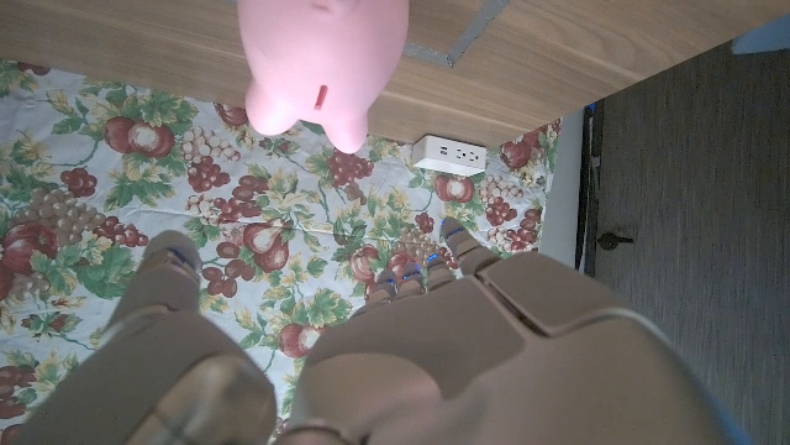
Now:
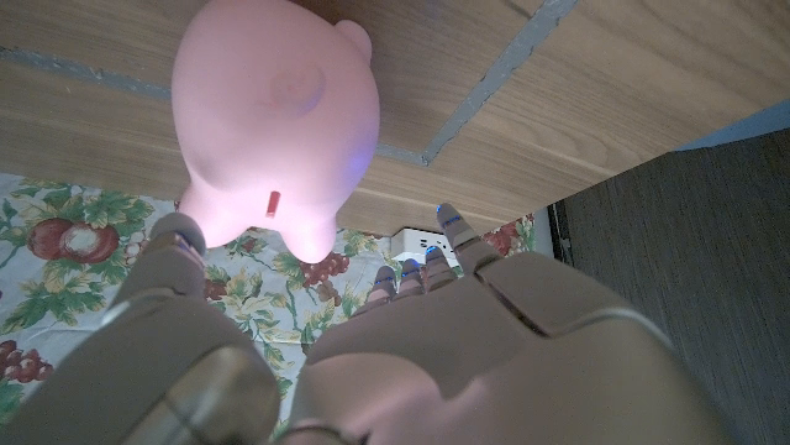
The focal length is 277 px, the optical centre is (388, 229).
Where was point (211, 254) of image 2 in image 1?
[252, 153]
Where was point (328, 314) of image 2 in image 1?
[355, 211]
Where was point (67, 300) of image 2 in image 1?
[146, 188]
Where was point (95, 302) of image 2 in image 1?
[167, 190]
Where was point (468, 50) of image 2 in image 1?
out of view
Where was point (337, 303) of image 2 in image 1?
[363, 202]
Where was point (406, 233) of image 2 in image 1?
[428, 139]
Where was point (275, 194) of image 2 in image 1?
[324, 88]
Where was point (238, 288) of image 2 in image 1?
[278, 185]
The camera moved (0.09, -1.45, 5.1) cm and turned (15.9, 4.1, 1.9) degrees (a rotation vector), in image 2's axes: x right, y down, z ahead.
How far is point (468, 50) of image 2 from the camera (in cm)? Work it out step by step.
Same point in image 1: out of view, so can't triangulate
Depth ≈ 19.0 cm
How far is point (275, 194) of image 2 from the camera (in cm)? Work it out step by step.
Same point in image 1: (324, 88)
Lens distortion: small, but non-square pixels can throw off triangulation
Depth ≈ 14.7 cm
